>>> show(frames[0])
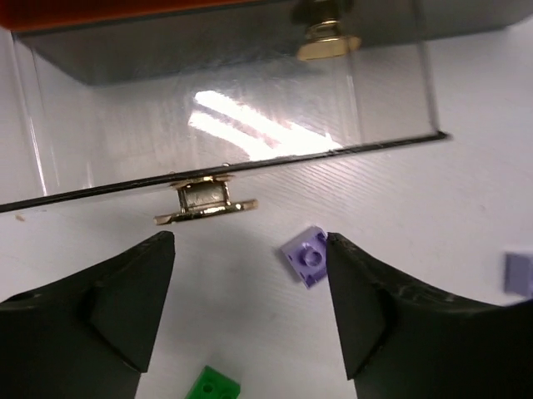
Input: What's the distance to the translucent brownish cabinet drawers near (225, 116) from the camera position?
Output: 24.4 cm
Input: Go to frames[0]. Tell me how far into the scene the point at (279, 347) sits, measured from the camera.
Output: 25.2 cm
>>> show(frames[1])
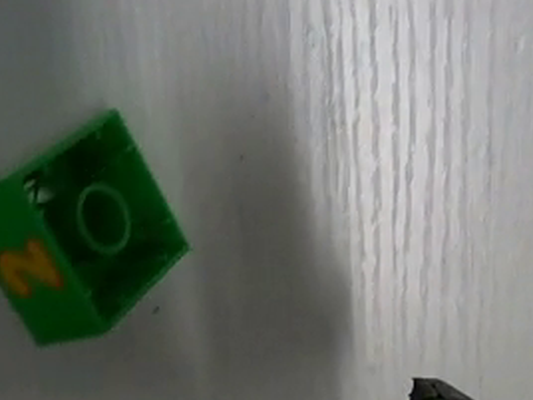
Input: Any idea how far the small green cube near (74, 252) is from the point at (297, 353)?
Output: 6.3 cm
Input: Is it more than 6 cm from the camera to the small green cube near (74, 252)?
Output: Yes
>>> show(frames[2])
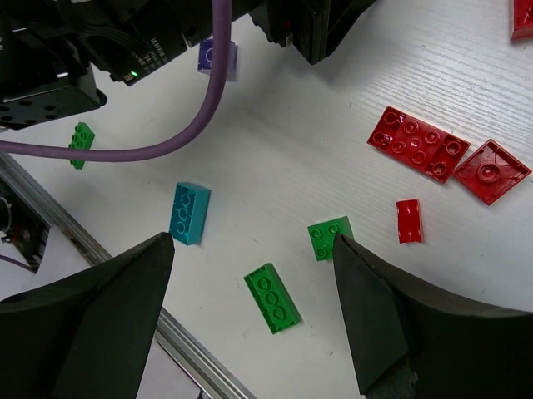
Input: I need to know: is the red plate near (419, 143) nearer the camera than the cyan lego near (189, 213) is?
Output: Yes
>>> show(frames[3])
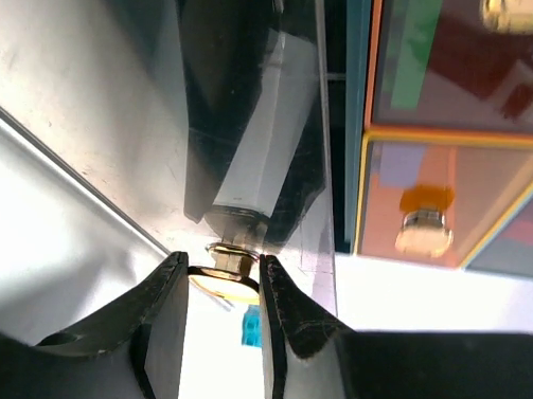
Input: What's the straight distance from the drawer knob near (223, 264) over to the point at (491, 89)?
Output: 10.6 cm
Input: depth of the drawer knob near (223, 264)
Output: 14.1 cm
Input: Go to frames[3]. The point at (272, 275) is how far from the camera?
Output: 12.1 cm
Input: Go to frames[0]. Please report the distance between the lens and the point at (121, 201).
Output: 24.1 cm
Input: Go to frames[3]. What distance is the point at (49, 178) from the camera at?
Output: 11.2 cm
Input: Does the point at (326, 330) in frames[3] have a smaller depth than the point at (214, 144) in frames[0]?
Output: Yes
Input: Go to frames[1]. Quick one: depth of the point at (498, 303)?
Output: 18.1 cm
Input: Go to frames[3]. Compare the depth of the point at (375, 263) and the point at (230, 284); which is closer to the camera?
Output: The point at (230, 284)
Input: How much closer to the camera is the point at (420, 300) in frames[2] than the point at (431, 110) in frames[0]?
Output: 17.9 cm
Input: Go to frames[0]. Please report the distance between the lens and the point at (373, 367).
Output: 8.6 cm
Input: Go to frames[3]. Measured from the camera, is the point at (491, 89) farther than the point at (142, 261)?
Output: No
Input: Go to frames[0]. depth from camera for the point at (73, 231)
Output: 23.9 cm
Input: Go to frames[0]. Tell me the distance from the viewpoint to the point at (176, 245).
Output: 24.4 cm
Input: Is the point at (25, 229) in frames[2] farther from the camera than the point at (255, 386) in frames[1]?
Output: Yes
